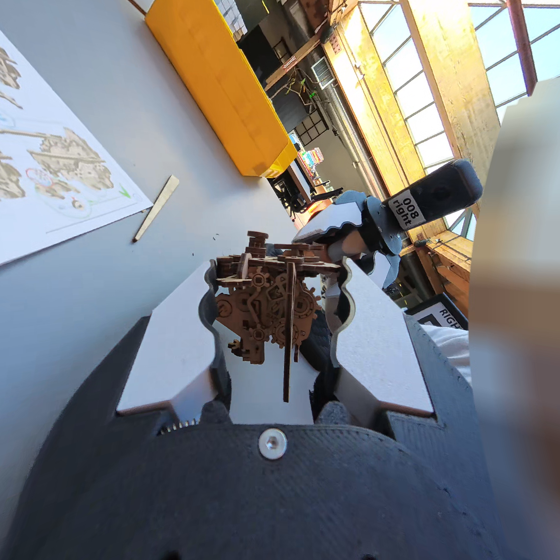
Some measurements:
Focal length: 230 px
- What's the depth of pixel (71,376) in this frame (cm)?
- From where the picture was taken, pixel (71,376) is about 8.8 centimeters away.
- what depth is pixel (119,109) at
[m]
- The estimated depth of pixel (119,109) from the camera is 0.196 meters.
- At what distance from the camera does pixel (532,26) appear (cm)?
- The estimated depth of pixel (532,26) from the camera is 401.1 centimeters.
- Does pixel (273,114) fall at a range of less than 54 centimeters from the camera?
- Yep
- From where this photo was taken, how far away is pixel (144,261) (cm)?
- The z-distance from the camera to pixel (144,261) is 14.4 centimeters.
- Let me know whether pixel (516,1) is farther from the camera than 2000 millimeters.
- Yep
